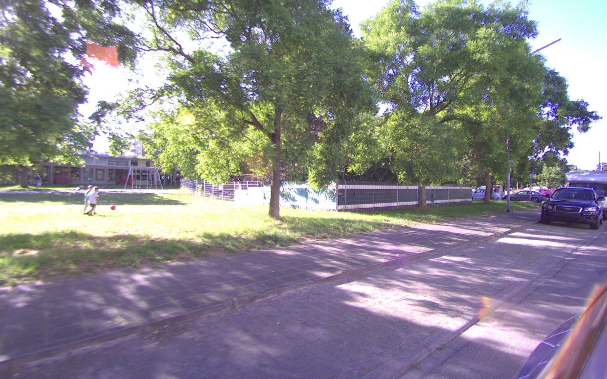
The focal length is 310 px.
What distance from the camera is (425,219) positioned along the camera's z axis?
1220cm

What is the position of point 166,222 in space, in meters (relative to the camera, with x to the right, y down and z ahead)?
(-4.20, 1.11, 9.93)

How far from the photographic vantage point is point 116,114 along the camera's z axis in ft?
33.4

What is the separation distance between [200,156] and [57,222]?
5236 millimetres

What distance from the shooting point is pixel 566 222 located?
13.8 metres

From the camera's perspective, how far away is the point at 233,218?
10.9 metres

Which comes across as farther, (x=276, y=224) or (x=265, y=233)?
(x=276, y=224)

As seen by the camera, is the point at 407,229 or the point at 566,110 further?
the point at 566,110

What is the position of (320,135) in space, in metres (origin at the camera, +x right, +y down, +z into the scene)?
(0.60, -1.37, 8.99)

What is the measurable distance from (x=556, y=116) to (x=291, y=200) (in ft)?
55.4

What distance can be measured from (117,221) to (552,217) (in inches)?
667

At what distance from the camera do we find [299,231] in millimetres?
8152

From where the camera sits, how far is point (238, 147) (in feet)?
44.6

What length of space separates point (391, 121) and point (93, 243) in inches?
414

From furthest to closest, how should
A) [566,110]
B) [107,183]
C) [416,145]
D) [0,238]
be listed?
[107,183]
[566,110]
[416,145]
[0,238]

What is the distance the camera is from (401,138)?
14407 mm

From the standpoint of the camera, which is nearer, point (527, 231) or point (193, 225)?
point (193, 225)

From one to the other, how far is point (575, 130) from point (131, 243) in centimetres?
2441

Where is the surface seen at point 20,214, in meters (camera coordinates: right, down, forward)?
(-11.77, 1.17, 13.22)

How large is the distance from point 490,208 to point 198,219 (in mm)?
16135

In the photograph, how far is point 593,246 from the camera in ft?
27.4

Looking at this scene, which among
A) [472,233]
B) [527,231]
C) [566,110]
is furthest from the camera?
[566,110]

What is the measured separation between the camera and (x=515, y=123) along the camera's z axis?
12.6m
